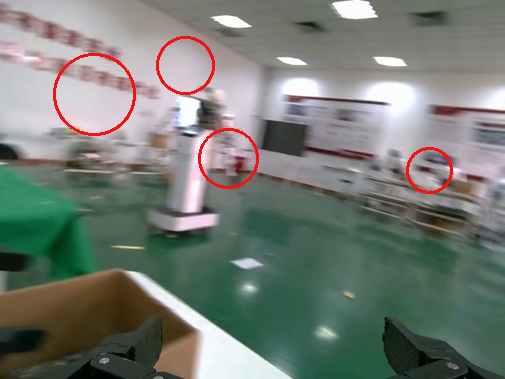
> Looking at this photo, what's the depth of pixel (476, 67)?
Looks like 545 cm.
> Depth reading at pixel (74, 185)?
Around 456 cm.
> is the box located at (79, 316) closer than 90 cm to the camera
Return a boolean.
true
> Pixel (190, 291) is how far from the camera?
Roughly 224 cm from the viewpoint.
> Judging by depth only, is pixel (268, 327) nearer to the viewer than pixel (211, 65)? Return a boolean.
true
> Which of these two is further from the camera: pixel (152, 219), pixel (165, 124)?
Pixel (165, 124) is further away.
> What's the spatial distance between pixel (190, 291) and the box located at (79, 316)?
Straight line: 178 cm.
